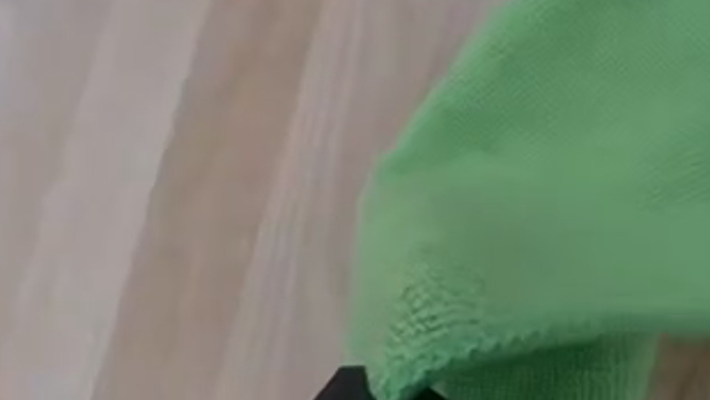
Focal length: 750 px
Relative to the camera, the surface at (681, 391) sits at a depth of 21.0 centimeters.
Measured from the camera, the farther of the surface at (203, 357) and the surface at (24, 175) is the surface at (24, 175).
The surface at (286, 304) lies at roughly 25.0 centimeters from the camera.
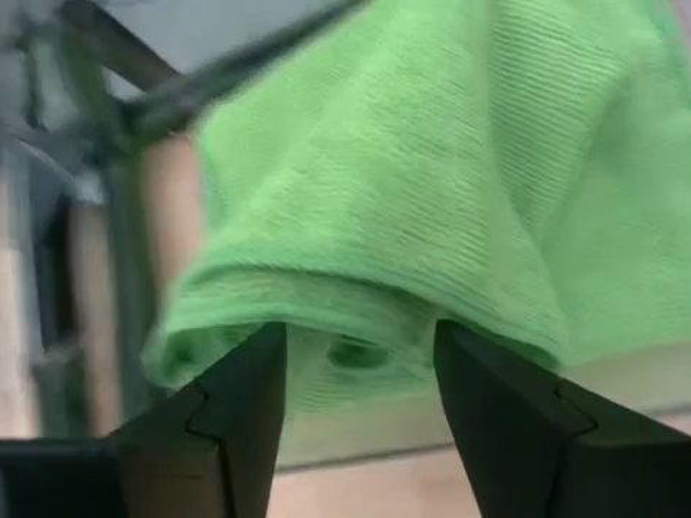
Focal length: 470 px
Relative to the camera, the surface at (454, 435) sits at a depth of 9.6 centimeters.
Measured from the camera, the farther of the surface at (583, 348) and the surface at (448, 42) is the surface at (583, 348).
The surface at (231, 469) lies at roughly 6.1 centimeters from the camera.
